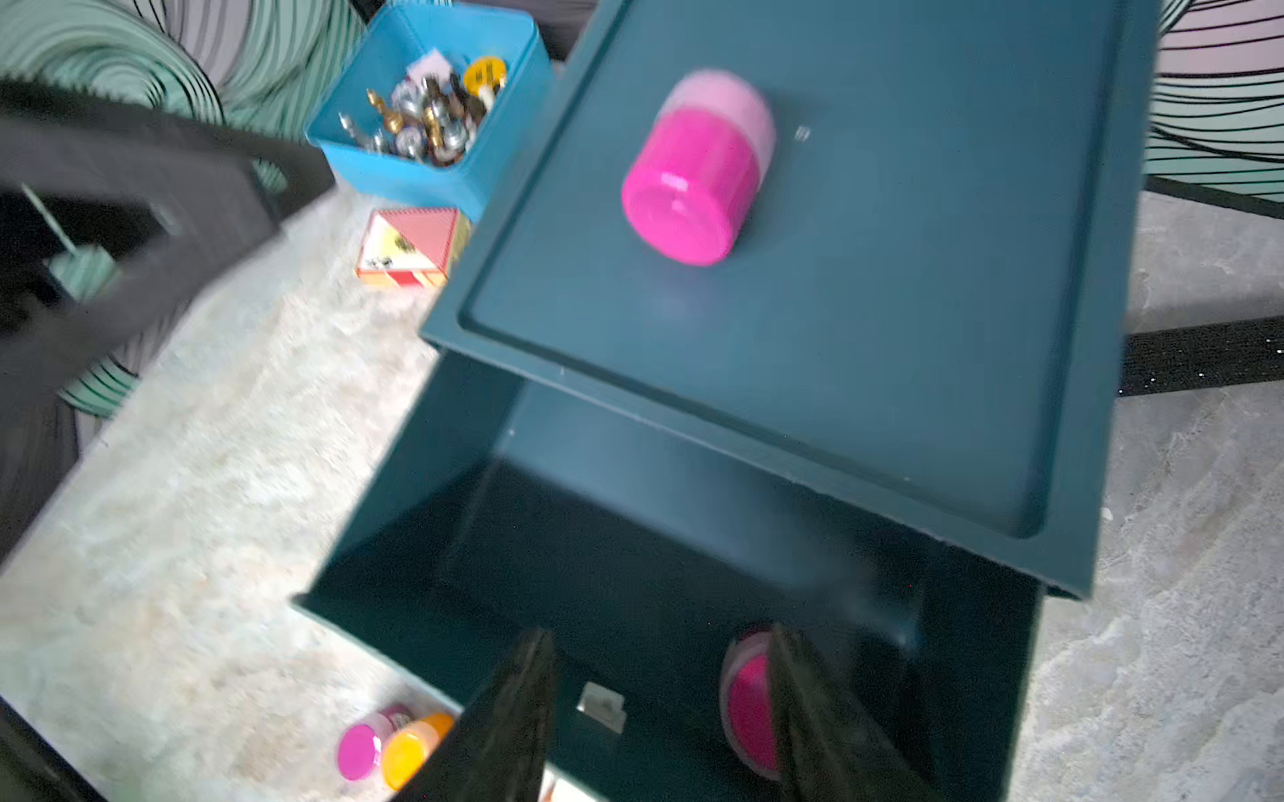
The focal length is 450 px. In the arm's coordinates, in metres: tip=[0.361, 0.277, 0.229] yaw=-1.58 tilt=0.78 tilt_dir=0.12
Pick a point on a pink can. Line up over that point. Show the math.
Pink can: at (697, 174)
Where the gripper would land: (662, 639)
Error right in the image ≈ 0.012 m
Error up in the image ≈ 0.106 m
Image right, in the arm's axes = (cos(yaw), sin(yaw)) = (cos(-1.58), sin(-1.58)) = (-0.009, -1.000)
Image up, in the arm's axes = (-sin(yaw), cos(yaw)) = (1.000, -0.009)
Move = error right × image right + error up × image up = 0.012 × (-0.009, -1.000) + 0.106 × (1.000, -0.009) = (0.106, -0.013) m
Goal = tip + move = (0.361, 0.277) + (0.106, -0.013) = (0.467, 0.264) m
Length of the move = √(0.106² + (-0.013)²) = 0.107 m
Lined up to begin with (within 0.02 m)? 0.107 ≥ 0.02, so no
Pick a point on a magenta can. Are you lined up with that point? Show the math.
Magenta can: at (363, 742)
Where the gripper would land: (662, 639)
Error right in the image ≈ -0.214 m
Error up in the image ≈ -0.090 m
Image right, in the arm's axes = (cos(yaw), sin(yaw)) = (cos(-1.58), sin(-1.58)) = (-0.009, -1.000)
Image up, in the arm's axes = (-sin(yaw), cos(yaw)) = (1.000, -0.009)
Move = error right × image right + error up × image up = -0.214 × (-0.009, -1.000) + (-0.090) × (1.000, -0.009) = (-0.088, 0.215) m
Goal = tip + move = (0.361, 0.277) + (-0.088, 0.215) = (0.273, 0.492) m
Length of the move = √((-0.088)² + 0.215²) = 0.232 m
Lined up (within 0.02 m)? 0.232 ≥ 0.02, so no
